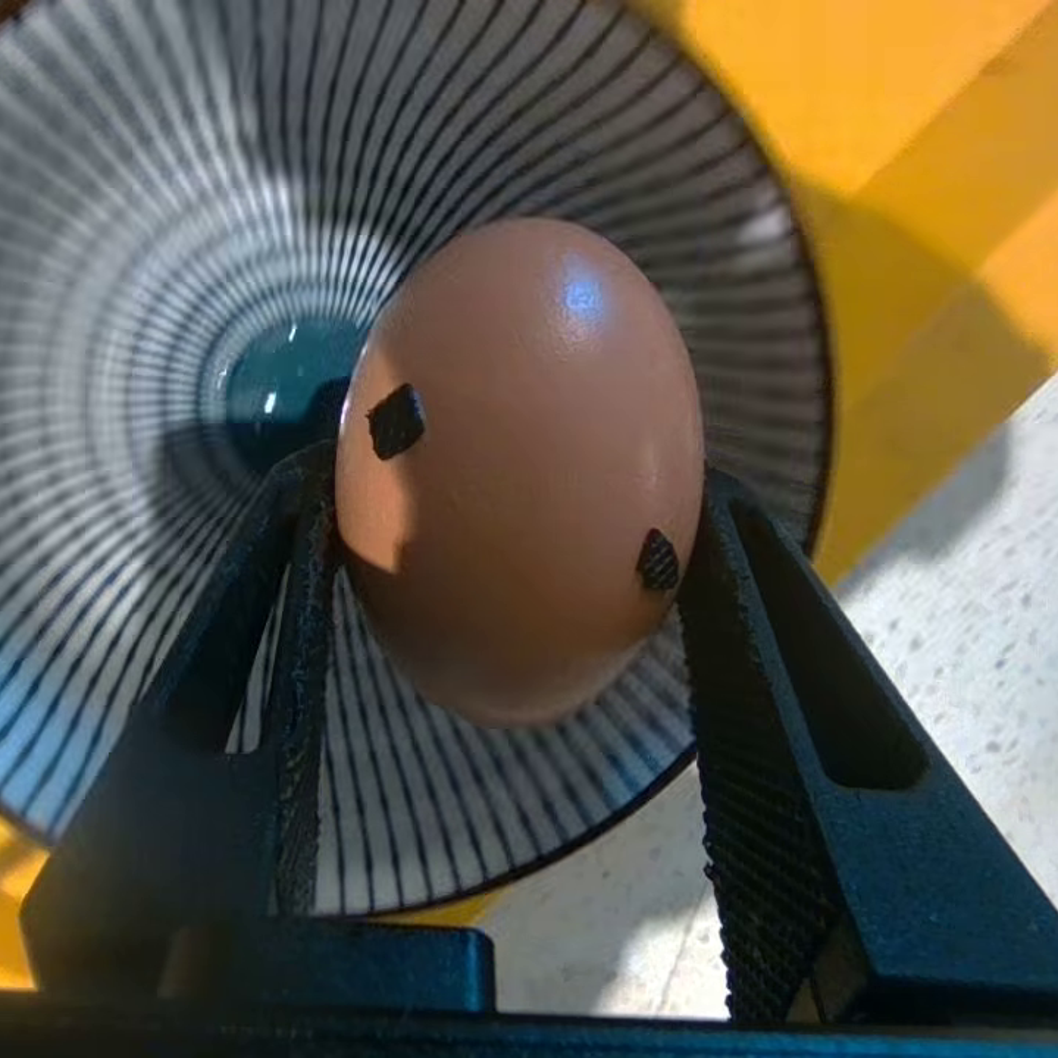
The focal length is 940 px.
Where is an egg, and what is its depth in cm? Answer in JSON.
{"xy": [522, 409], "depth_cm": 8.9}
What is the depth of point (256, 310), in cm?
13.9
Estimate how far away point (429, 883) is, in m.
0.126
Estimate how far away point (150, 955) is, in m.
0.066
